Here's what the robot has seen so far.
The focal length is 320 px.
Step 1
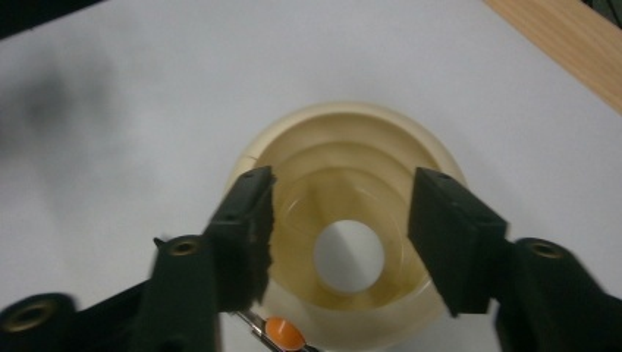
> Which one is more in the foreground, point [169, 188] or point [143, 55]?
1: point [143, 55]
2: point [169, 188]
2
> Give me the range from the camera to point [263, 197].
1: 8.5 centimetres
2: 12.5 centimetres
1
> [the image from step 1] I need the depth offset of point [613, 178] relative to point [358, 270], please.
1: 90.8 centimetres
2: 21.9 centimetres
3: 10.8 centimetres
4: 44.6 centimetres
3
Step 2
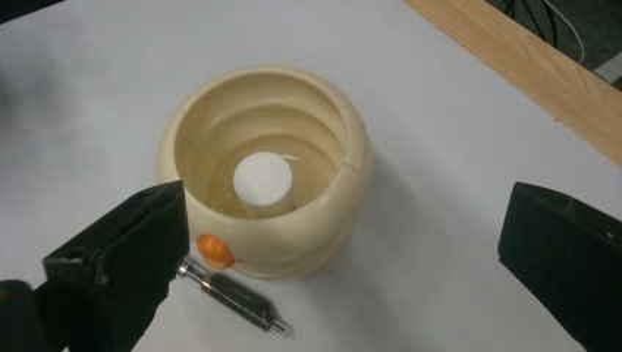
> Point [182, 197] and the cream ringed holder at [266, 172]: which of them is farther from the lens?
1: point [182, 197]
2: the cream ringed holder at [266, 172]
2
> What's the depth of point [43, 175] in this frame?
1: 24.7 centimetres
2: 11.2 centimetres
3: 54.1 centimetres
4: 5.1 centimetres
1
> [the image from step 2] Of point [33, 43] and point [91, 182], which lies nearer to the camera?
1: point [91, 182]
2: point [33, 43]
1
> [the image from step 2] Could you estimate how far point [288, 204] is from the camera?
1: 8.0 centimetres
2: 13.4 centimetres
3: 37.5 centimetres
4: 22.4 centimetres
2
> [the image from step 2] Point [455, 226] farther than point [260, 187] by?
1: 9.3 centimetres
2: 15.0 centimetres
1
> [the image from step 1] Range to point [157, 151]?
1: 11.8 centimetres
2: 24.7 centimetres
2
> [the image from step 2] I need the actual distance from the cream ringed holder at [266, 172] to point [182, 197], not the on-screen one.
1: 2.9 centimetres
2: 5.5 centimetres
2
